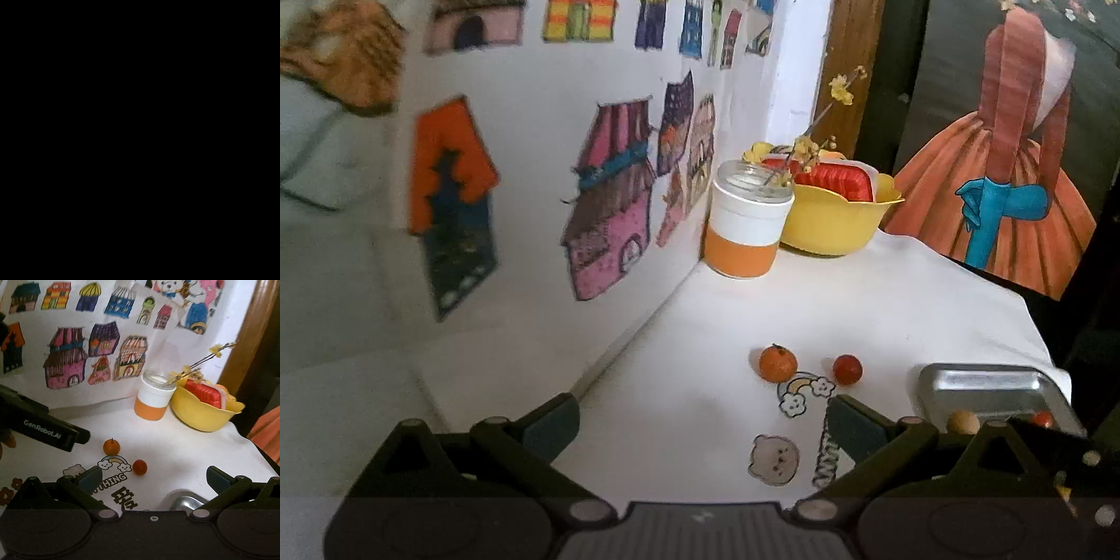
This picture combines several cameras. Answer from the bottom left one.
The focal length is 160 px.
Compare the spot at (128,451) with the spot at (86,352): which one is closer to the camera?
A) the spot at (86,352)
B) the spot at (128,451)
A) the spot at (86,352)
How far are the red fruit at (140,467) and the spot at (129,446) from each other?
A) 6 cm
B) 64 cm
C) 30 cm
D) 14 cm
A) 6 cm
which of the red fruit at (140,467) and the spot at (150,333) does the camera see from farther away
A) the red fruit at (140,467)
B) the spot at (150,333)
B) the spot at (150,333)
